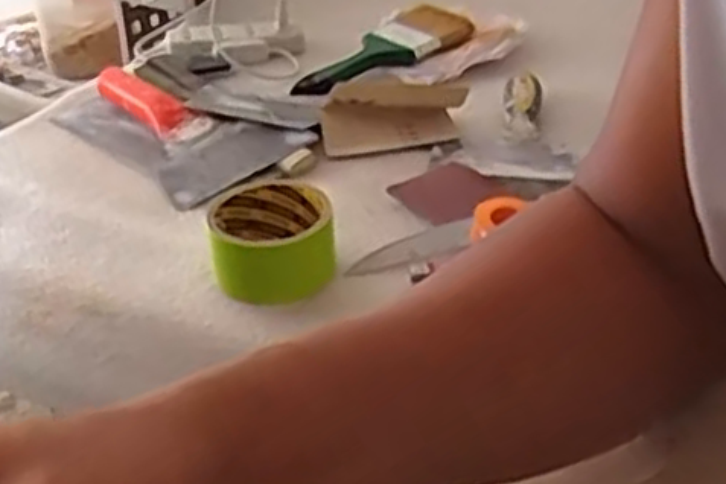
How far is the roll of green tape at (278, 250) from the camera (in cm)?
71.0
